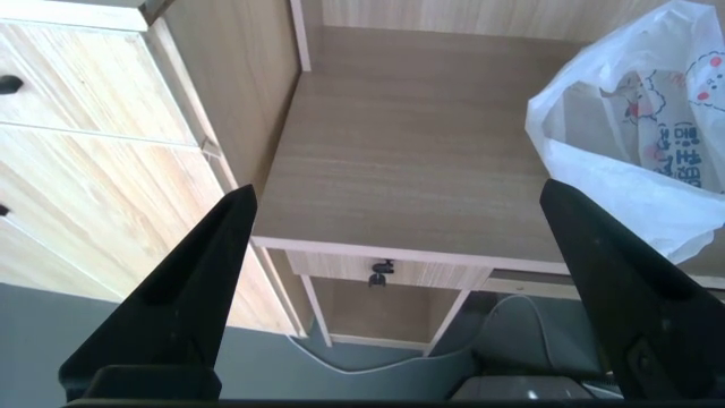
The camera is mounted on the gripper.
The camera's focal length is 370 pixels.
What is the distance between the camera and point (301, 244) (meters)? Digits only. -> 0.463
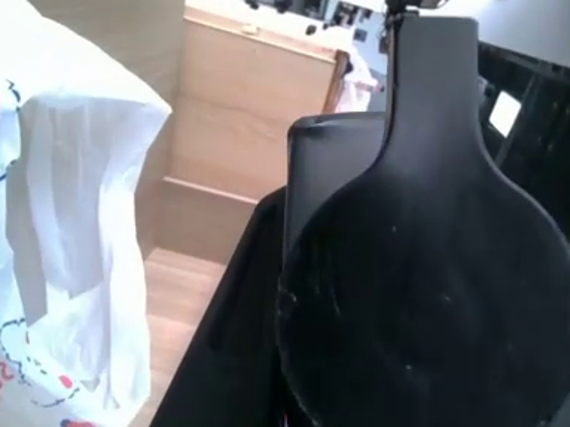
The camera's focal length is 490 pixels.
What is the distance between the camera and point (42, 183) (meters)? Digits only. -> 0.462
